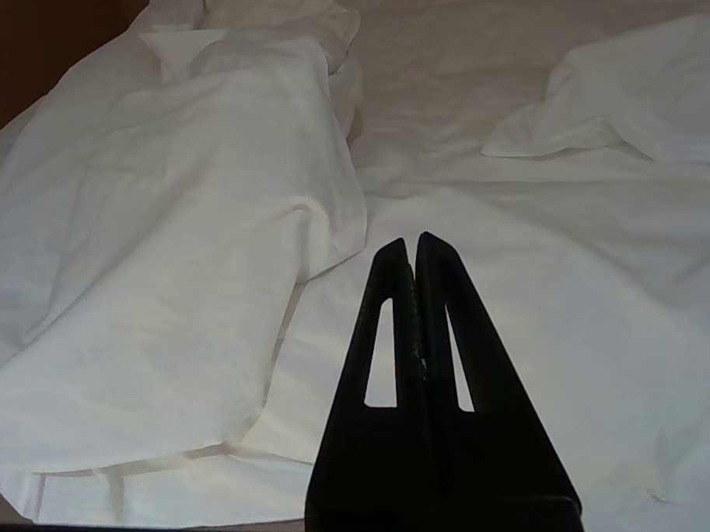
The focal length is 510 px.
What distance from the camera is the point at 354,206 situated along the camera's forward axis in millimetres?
411

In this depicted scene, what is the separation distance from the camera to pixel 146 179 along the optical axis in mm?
371

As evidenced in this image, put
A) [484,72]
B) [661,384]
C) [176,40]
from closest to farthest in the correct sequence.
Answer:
[661,384]
[176,40]
[484,72]

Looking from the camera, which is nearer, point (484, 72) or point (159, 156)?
point (159, 156)

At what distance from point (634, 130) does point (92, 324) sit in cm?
46.6

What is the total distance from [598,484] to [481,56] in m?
0.56

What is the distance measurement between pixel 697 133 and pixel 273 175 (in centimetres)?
35.5

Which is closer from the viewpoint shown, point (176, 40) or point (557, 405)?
point (557, 405)

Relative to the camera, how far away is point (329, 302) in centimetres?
41.3

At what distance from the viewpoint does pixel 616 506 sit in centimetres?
33.9

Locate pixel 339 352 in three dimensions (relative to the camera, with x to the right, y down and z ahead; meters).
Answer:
(-0.012, 0.068, 0.395)

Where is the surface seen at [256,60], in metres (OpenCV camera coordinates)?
(-0.070, -0.147, 0.367)

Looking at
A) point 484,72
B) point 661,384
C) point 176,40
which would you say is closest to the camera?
point 661,384

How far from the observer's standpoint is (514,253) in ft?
1.35

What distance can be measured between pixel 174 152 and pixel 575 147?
14.04 inches

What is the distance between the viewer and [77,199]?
0.40m

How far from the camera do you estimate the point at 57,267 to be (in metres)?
0.41

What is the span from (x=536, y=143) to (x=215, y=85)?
0.30 meters

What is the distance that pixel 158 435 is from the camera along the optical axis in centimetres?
36.5

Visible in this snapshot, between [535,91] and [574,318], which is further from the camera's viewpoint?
[535,91]

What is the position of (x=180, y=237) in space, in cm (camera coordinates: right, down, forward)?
(-12.0, -2.0, 35.1)

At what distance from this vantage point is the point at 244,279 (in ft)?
1.19

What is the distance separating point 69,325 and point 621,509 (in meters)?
0.41
